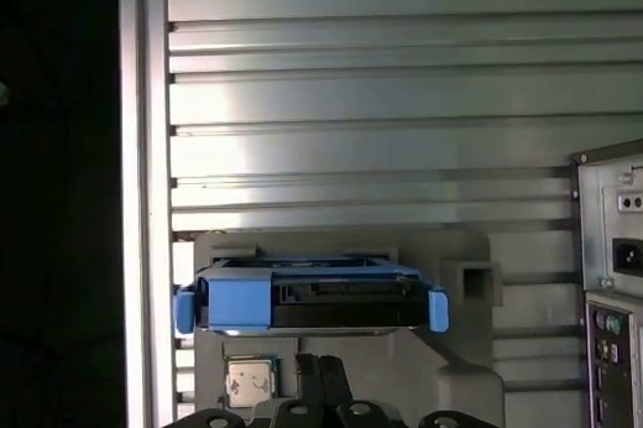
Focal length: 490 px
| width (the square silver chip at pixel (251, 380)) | 36mm |
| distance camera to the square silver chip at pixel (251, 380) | 342mm |
